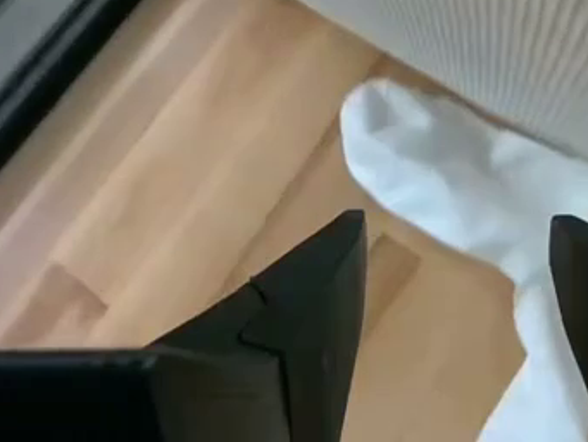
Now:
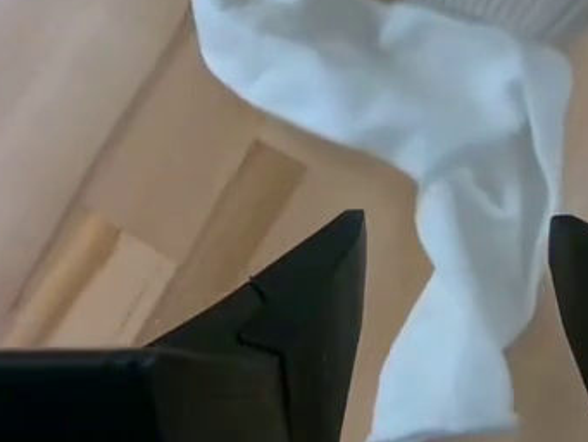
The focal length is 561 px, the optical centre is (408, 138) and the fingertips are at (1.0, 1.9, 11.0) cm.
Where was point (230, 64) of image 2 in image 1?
[371, 176]
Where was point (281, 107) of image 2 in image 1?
[406, 213]
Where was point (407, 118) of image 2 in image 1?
[511, 232]
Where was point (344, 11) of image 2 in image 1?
[462, 132]
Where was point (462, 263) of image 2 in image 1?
[552, 356]
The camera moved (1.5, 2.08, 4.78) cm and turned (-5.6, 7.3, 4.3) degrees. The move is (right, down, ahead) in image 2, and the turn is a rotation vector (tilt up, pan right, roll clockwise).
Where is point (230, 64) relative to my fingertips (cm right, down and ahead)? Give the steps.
In image 1: (371, 176)
Lens distortion: small
Without the rotation = (371, 176) rotated by (5.6, -7.3, -4.3) degrees = (299, 127)
Disparity in x = 299 − 230 = 69 px
Pixels from centre = 299 − 408 = -109 px
Depth = (focal length × move right − pixels from centre × move ahead) ÷ disparity = (561 × 1.5 − (-109) × 4.78) ÷ 69 = (841.5 − (-521.02)) ÷ 69 = 1362.52 ÷ 69 = 19.7 cm
Right of the camera = (x − centre x) × depth ÷ focal length = (230 − 408) × 19.7 ÷ 561 = -6.3 cm
Down from the camera = (y − centre y) × depth ÷ focal length = (64 − 138) × 19.7 ÷ 561 = -2.6 cm
From the fingertips = (right, down, depth) − fingertips = (-6.3, -2.6, 19.7) − (1.0, 1.9, 11.0) = (-7.3, -4.5, 8.7) cm
Between the fingers? no
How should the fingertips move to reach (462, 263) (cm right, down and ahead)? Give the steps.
In image 1: (552, 356)
Lens distortion: small, but the point shifts too little to triangulate reliably
Depth by eye ≈ 18.5 cm
Right of the camera = (x − centre x) × depth ÷ focal length = (462 − 408) × 18.5 ÷ 561 = 1.8 cm
Down from the camera = (y − centre y) × depth ÷ focal length = (263 − 138) × 18.5 ÷ 561 = 4.1 cm
From the fingertips = (right, down, depth) − fingertips = (1.8, 4.1, 18.5) − (1.0, 1.9, 11.0) = (0.8, 2.2, 7.5) cm
Between the fingers? no
